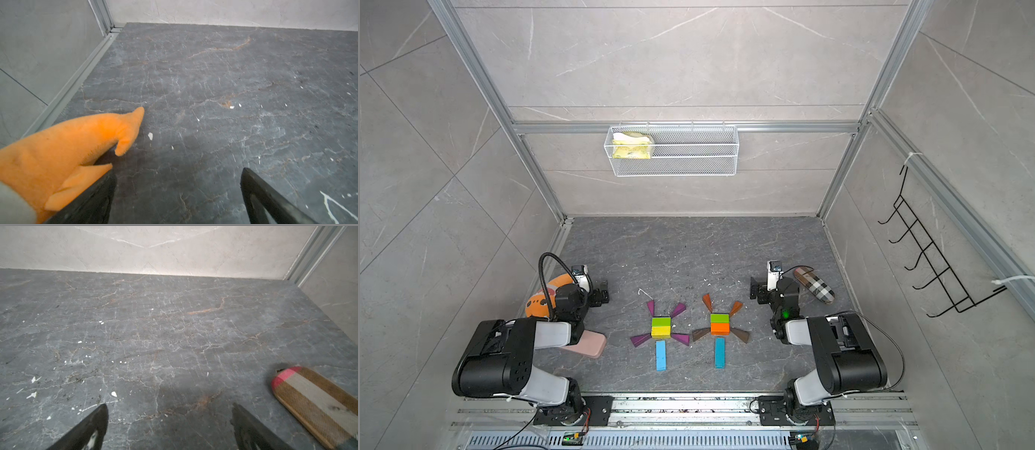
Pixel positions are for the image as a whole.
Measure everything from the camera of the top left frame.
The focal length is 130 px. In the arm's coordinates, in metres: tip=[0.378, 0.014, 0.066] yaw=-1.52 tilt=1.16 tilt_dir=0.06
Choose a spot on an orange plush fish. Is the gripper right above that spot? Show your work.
Orange plush fish: at (67, 146)
Where the gripper would land: (179, 189)
Offset right in the picture ~ -0.102 m
Offset up in the picture ~ 0.026 m
Picture right, in the arm's axes = (cos(yaw), sin(yaw)) = (cos(-1.52), sin(-1.52)) = (0.051, -0.999)
Picture up, in the arm's axes = (-sin(yaw), cos(yaw)) = (0.999, 0.051)
Move = offset right * picture right + offset up * picture up = -0.102 * (0.051, -0.999) + 0.026 * (0.999, 0.051) = (0.021, 0.103) m
Goal = tip + move = (0.378, 0.014) + (0.021, 0.103) = (0.399, 0.117) m
Distance to move = sqrt(0.021**2 + 0.103**2) = 0.105 m
Lined up (within 0.02 m)? 0.105 >= 0.02, so no
